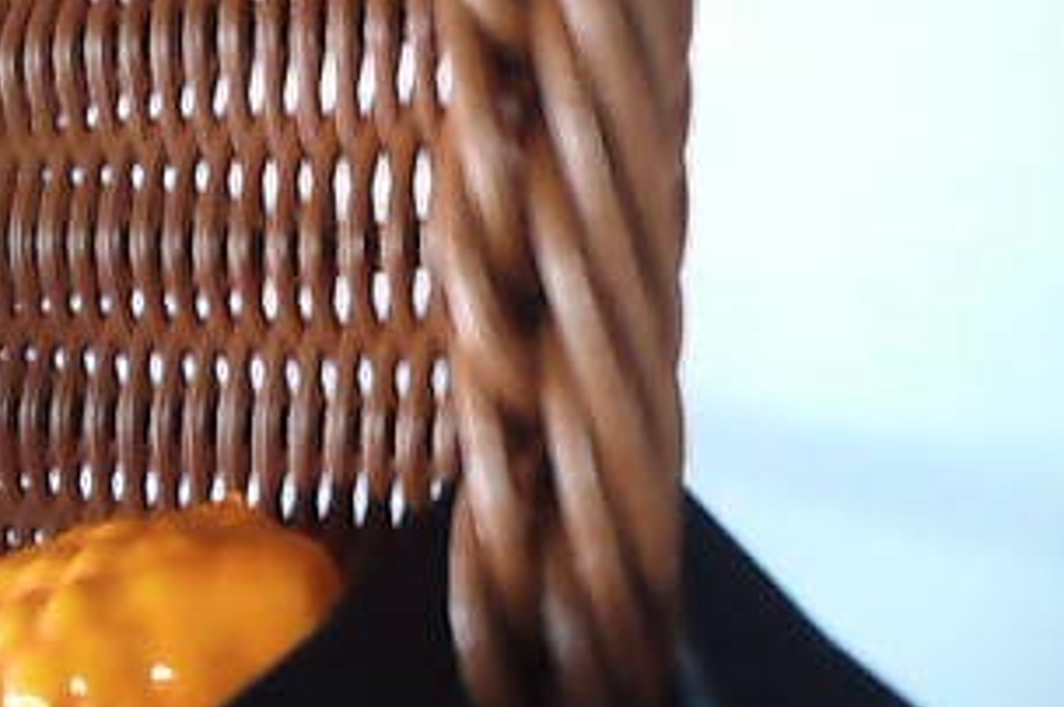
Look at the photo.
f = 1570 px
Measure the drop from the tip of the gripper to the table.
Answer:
16.1 cm
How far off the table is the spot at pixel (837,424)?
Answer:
0.0 cm
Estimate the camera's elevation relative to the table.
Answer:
26.5 cm
